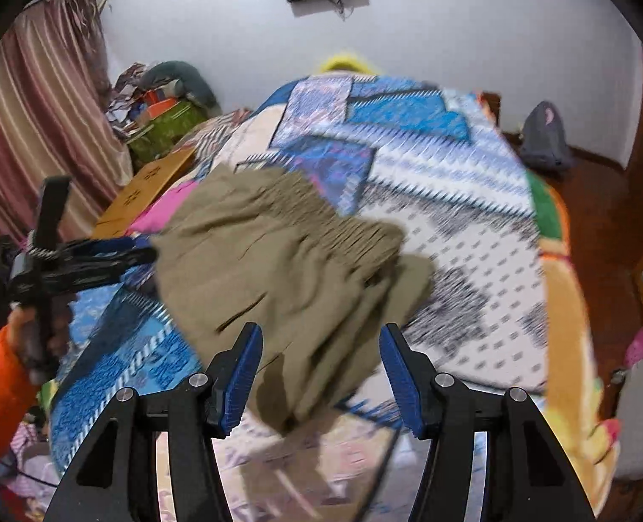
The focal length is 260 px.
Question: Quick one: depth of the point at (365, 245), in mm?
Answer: Depth: 199 millimetres.

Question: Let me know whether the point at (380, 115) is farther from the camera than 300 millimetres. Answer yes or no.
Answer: yes

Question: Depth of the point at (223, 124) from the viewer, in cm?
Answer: It's about 96.4 centimetres away.

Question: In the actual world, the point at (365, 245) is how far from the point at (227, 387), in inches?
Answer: Around 6.0 inches, point to point.

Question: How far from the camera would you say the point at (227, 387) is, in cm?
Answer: Approximately 7.1 centimetres.

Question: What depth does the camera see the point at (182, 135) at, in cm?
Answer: Somewhere near 132.0 centimetres.

